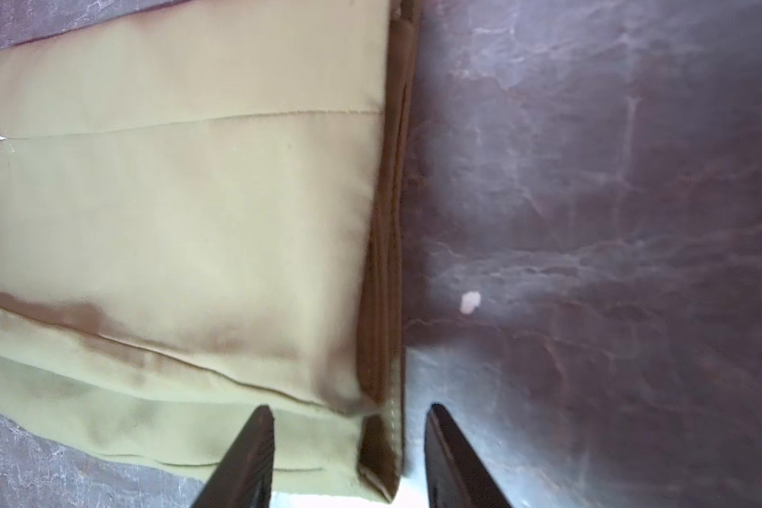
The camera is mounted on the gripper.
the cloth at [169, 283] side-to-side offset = Left: 7cm.
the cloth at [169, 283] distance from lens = 16cm.
